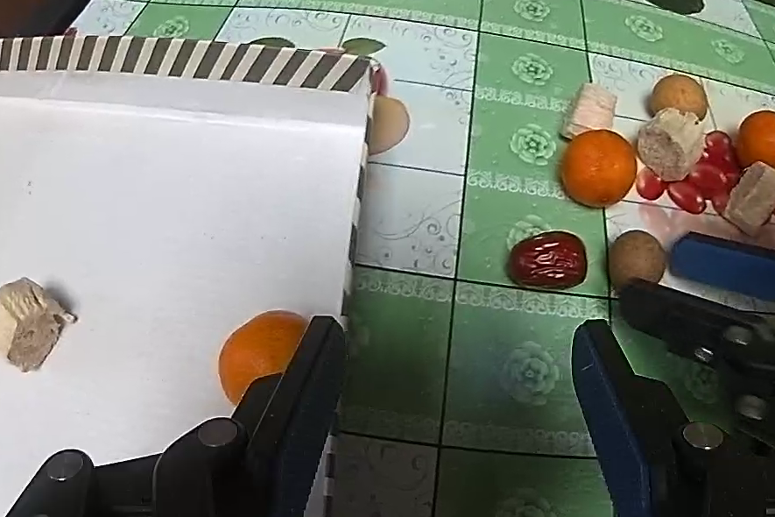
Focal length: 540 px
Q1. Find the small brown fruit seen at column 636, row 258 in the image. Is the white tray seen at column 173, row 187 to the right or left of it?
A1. left

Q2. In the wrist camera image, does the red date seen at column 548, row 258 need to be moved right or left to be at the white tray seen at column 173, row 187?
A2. left

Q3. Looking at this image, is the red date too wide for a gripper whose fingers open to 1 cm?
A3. Yes.

